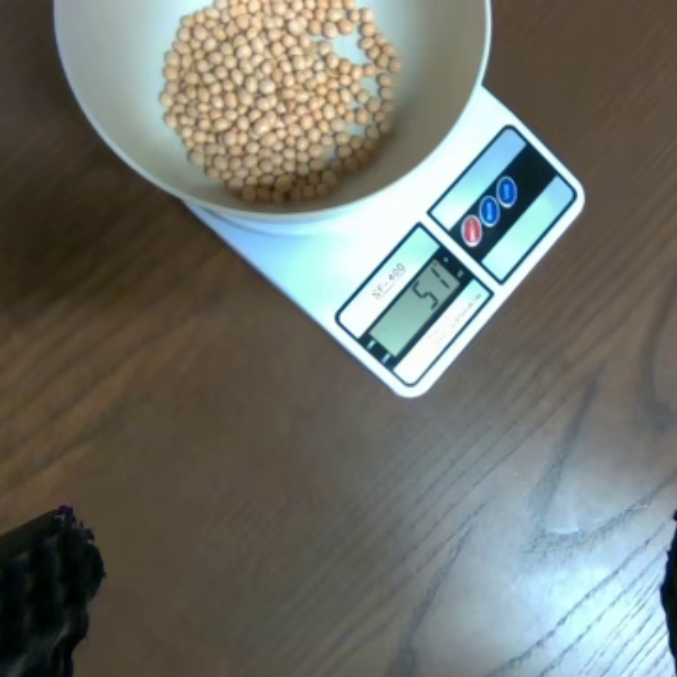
In the wrist camera image, does the gripper need to move up or down to point straight at the white bowl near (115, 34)?

up

Operator question: is the scale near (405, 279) to the gripper's left in this view?

no

What's the sideways correction so the jaws line up with the white bowl, in cm?

left: 11.3

What is the remaining forward travel for the fingers to reach the white bowl, in cm?

21.3

